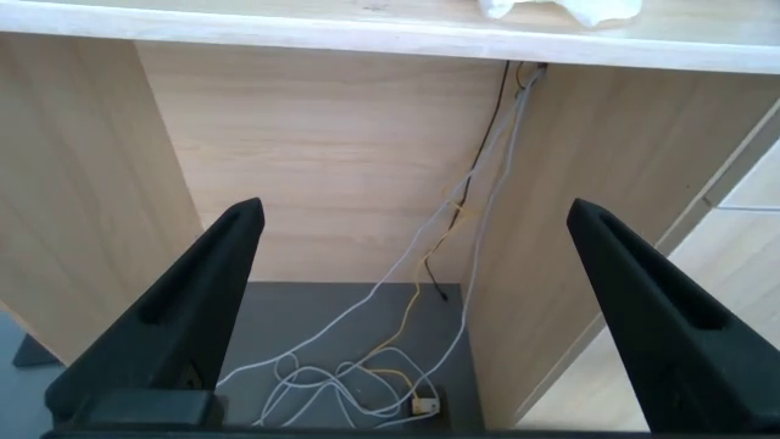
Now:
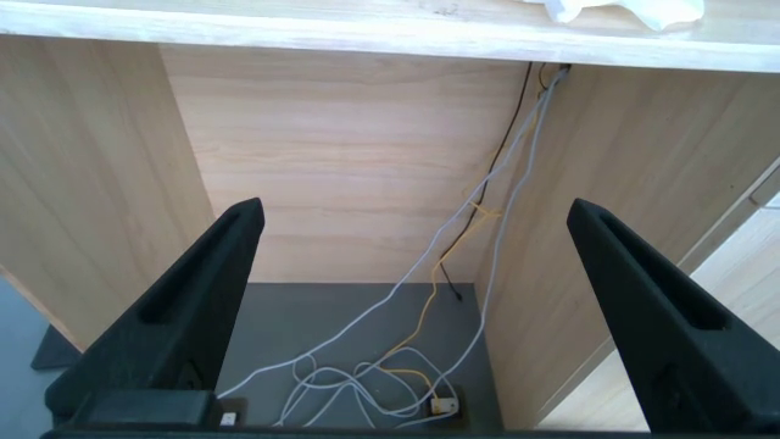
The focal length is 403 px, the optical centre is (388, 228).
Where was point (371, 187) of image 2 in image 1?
[353, 186]
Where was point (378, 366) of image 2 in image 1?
[360, 365]
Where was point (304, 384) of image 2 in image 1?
[285, 383]
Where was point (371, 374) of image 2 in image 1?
[352, 374]
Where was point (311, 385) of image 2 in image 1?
[292, 384]
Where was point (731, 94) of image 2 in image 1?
[688, 93]
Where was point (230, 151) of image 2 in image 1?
[211, 150]
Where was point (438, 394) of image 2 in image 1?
[419, 394]
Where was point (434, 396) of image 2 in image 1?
[415, 396]
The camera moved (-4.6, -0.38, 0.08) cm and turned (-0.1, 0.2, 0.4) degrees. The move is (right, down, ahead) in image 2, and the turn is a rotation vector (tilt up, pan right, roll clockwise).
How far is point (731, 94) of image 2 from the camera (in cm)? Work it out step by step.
Match in image 1: (688, 93)
Lens distortion: small
With the camera's turn undone = (688, 93) rotated by (0.1, -0.2, -0.4) degrees = (685, 90)
Shift in x = 685 - 731 = -46 px
Pixels from centre = 685 - 388 = 297 px
Depth = (focal length · move right - pixels from centre · move ahead) / shift = (403 · (-4.6) - 297 · 0.08) / (-46) = (-1853.8 - 23.76) / (-46) = -1877.56 / (-46) = 40.8 cm
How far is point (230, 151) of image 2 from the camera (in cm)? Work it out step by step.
Match in image 1: (211, 150)
Lens distortion: small
With the camera's turn undone = (211, 150) rotated by (0.1, -0.2, -0.4) degrees = (209, 150)
Shift in x = 209 - 230 = -21 px
Pixels from centre = 209 - 388 = -179 px
Depth = (focal length · move right - pixels from centre · move ahead) / shift = (403 · (-4.6) - (-179) · 0.08) / (-21) = (-1853.8 - (-14.32)) / (-21) = -1839.48 / (-21) = 87.6 cm
